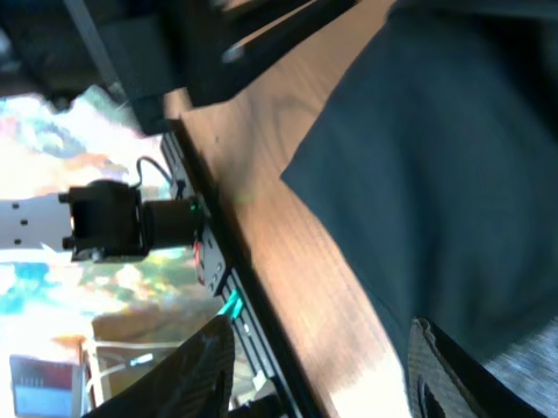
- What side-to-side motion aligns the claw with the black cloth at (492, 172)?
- right: 9 centimetres
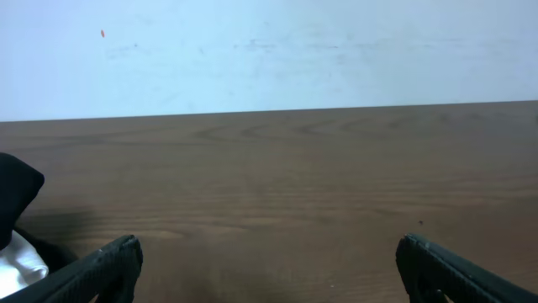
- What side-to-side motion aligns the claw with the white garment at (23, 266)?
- left: 18 centimetres
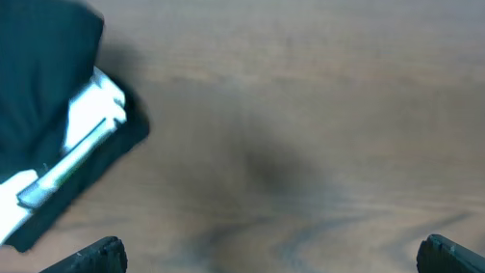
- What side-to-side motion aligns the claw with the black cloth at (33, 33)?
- left: 20 centimetres
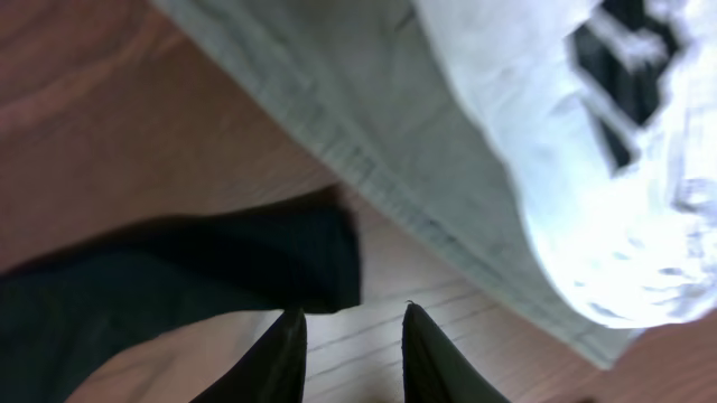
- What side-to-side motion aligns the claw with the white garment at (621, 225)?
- right: 17 centimetres
